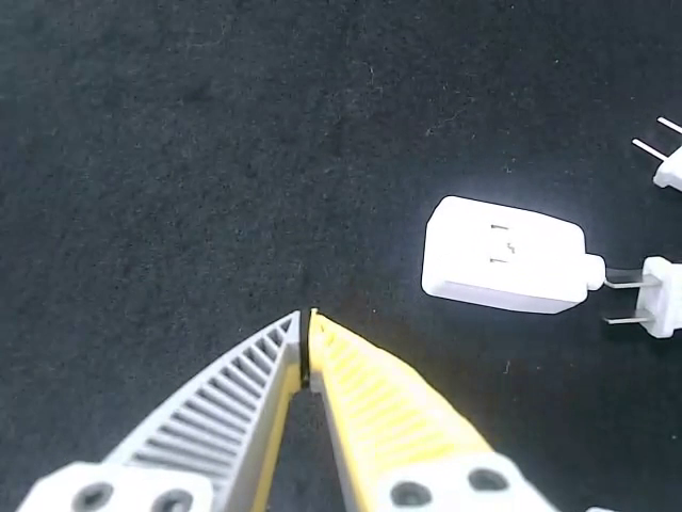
| the surface at (x=106, y=100) range from camera | 204 mm |
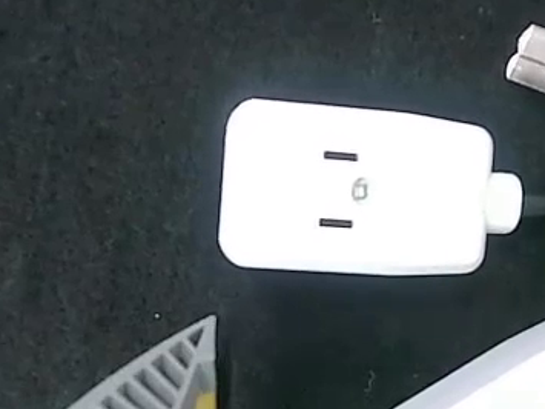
| the surface at (x=128, y=114) range from camera | 143 mm |
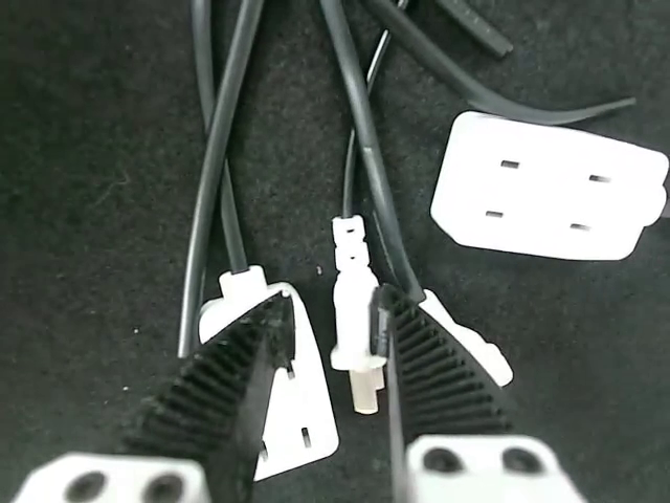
| the surface at (x=123, y=160) range from camera | 117 mm |
